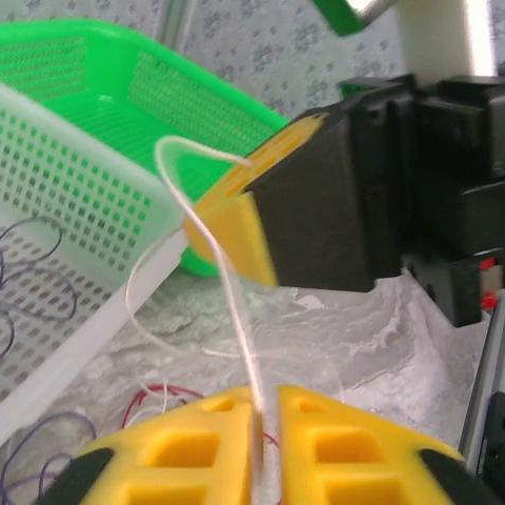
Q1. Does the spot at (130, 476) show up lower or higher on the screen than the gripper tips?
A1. lower

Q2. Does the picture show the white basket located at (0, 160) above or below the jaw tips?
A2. above

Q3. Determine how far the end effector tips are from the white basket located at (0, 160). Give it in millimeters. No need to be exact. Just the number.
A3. 374

